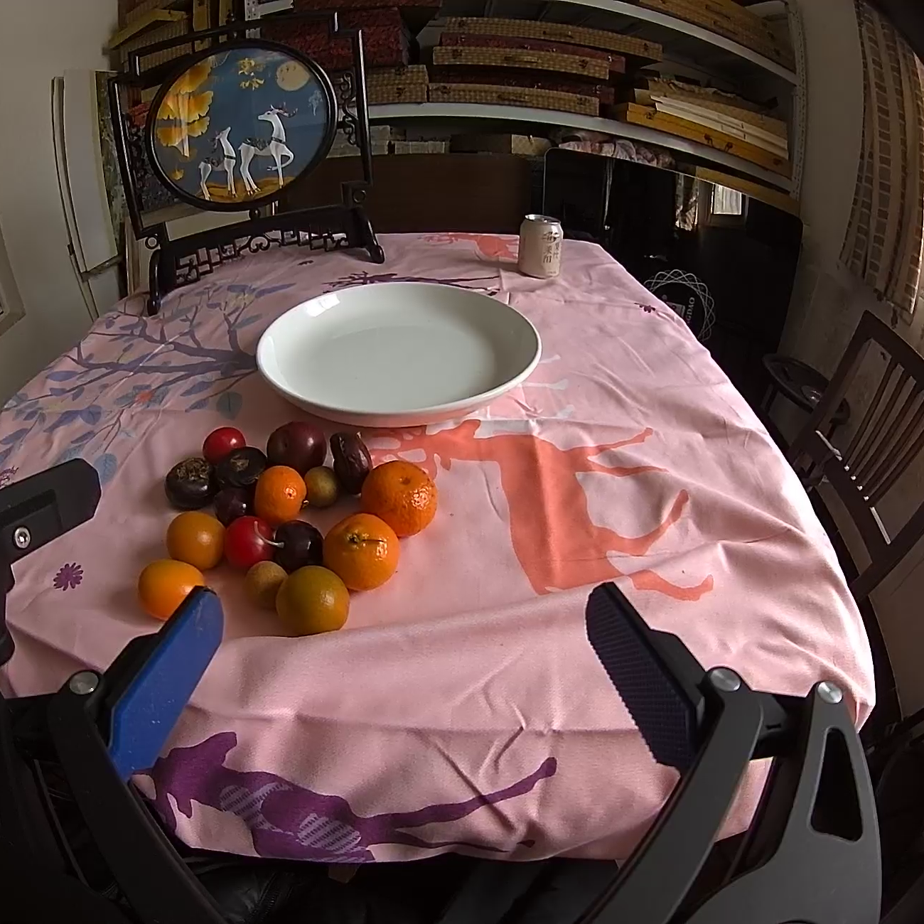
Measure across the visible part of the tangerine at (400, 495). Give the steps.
Physical size ≈ 4.5 cm
Edge pixels: (369, 472), (431, 518)
Size in the image = √((431 - 369)² + (518 - 472)²) = 77 px
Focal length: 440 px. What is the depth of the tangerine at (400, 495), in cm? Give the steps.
Distance from the camera = focal length · physical size / size in the image = 440 · 4.5 / 77 = 25.7 cm
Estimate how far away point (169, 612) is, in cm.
19.6
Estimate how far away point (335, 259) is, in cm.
66.5
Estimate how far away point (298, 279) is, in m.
0.603
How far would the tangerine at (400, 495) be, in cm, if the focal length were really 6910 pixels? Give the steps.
Distance from the camera = focal length · physical size / size in the image = 6910 · 4.5 / 77 = 403.8 cm
